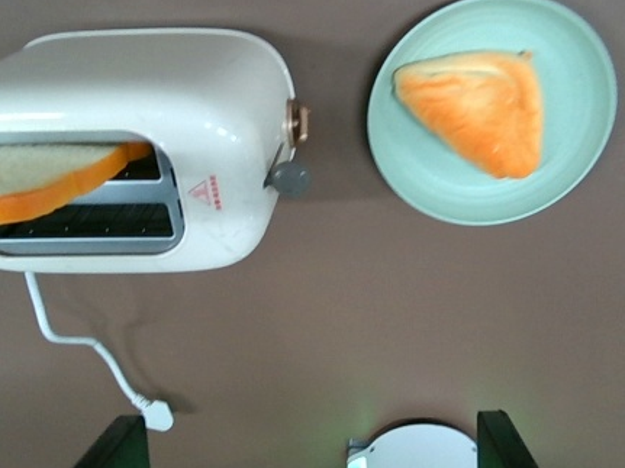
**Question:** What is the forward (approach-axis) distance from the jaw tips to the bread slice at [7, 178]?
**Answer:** Around 14.0 cm to go.

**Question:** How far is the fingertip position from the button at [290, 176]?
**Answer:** 21.4 cm.

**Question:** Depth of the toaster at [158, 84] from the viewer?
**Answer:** Looks like 33.0 cm.

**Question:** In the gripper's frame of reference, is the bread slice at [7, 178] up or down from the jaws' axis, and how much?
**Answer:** Go 5.5 cm up.

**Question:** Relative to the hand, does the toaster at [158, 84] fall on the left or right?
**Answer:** I'd say left.

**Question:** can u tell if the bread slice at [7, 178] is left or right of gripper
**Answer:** Left!

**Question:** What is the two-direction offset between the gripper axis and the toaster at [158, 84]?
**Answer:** The gripper should go 10.6 cm left and 10.8 cm up.

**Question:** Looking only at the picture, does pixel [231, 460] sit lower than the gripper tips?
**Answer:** Yes.

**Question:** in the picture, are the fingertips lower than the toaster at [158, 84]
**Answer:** Yes.

